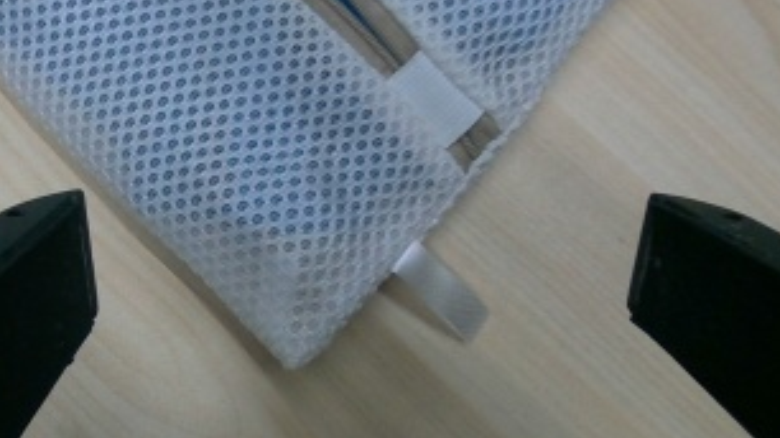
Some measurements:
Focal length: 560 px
Need to know how long the white fabric stop is before moving on. Answer in inches. Tell me briefly.
1in.
What is the depth value of the white fabric stop, in inches? Tell me briefly.
Somewhere near 6in.
